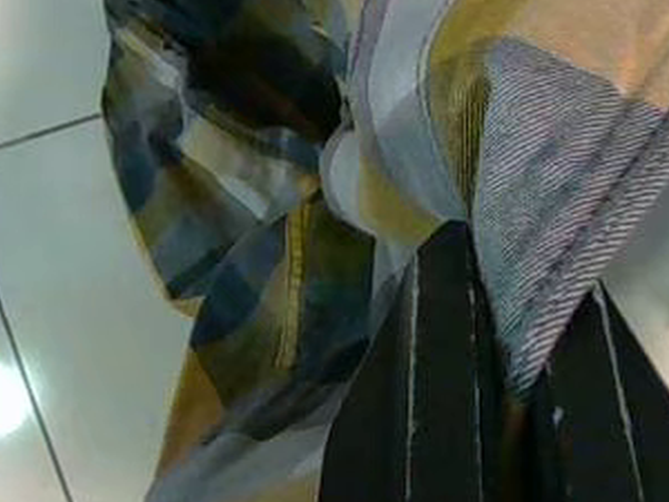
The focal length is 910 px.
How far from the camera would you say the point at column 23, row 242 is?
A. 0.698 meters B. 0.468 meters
A
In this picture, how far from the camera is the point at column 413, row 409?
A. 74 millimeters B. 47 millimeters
A
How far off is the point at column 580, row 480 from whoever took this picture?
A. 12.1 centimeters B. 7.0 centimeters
B
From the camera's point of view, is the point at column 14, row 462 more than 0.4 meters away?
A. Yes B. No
A
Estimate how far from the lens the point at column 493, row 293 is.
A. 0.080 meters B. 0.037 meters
A
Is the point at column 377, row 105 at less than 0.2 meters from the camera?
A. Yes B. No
A
